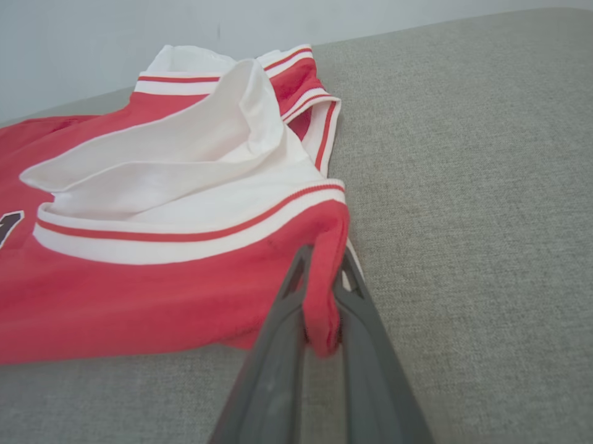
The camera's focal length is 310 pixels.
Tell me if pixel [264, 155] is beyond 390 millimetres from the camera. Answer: No.
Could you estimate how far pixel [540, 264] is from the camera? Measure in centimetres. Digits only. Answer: 10.9
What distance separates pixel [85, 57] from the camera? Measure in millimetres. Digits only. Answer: 538
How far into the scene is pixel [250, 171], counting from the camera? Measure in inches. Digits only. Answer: 6.6
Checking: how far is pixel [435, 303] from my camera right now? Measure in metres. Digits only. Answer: 0.112
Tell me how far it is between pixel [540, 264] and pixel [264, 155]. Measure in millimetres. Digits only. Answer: 140
